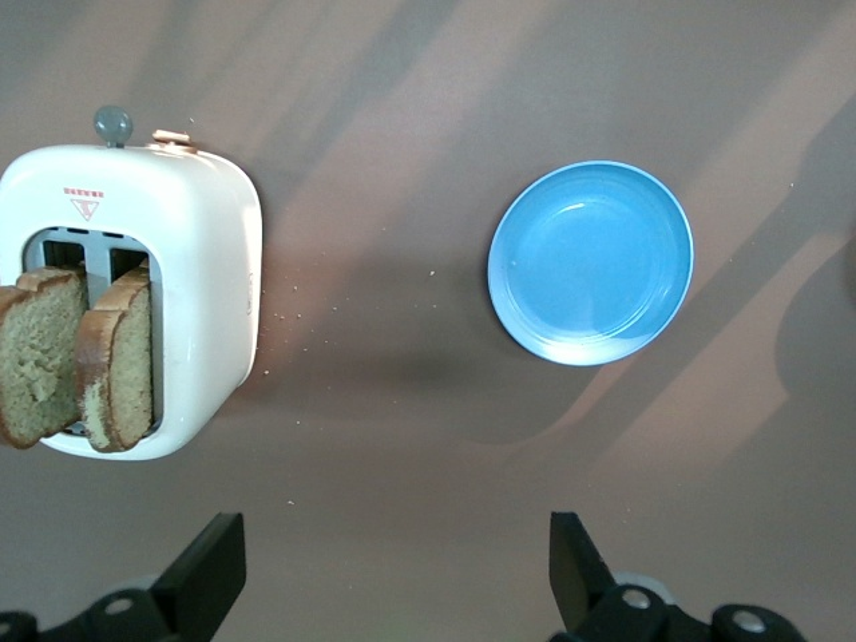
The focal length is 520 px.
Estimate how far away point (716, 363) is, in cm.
56.1
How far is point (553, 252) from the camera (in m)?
0.510
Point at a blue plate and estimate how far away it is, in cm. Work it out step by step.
Pixel: (591, 264)
Edges: (487, 263), (693, 263)
Apparent size = 693 - 487 = 206 px
Actual size ≈ 20.1 cm
Depth = focal length * actual size / apparent size = 520 * 20.1 / 206 = 50.7 cm
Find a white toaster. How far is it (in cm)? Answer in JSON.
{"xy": [201, 256], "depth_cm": 35.2}
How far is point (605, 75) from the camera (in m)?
0.470
